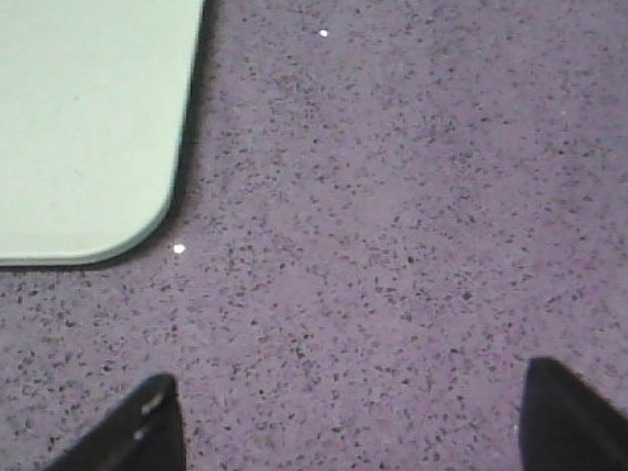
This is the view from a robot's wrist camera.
Tell me the distance from the viewpoint to the tray at column 18, row 71. (in cm) Return JSON.
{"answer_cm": 36.8}
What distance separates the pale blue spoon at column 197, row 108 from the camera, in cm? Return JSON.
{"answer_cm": null}
